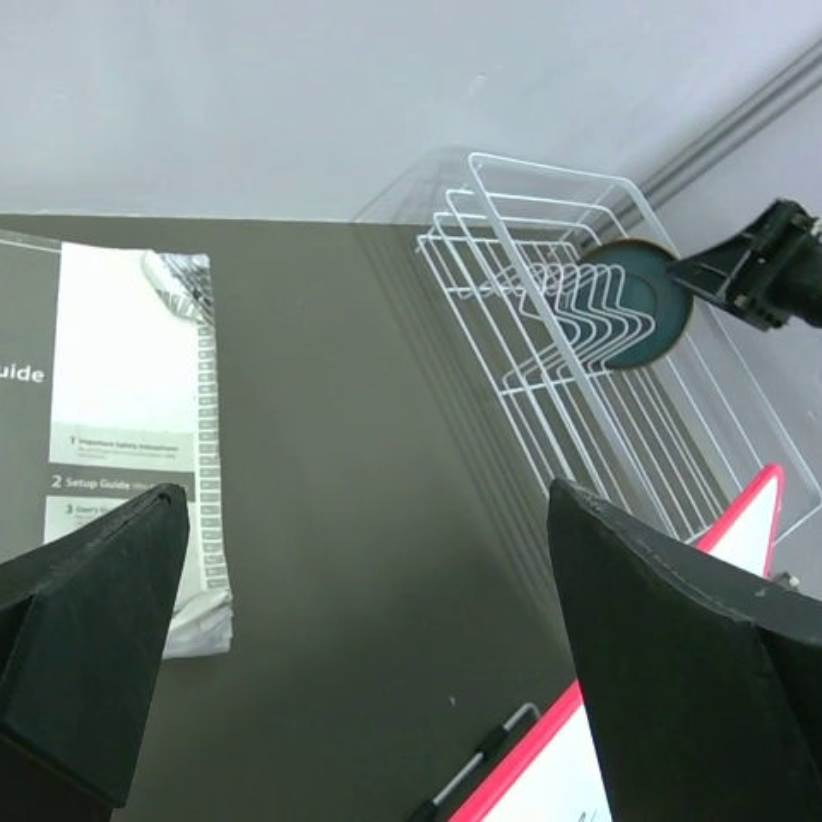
if the hand moves 8.6 cm straight ahead, does it still fall short of the setup guide booklet located at (26,394) Yes.
How far laterally do the gripper fingers have to travel to be aligned with the setup guide booklet located at (26,394)? 19.0 cm to the left.
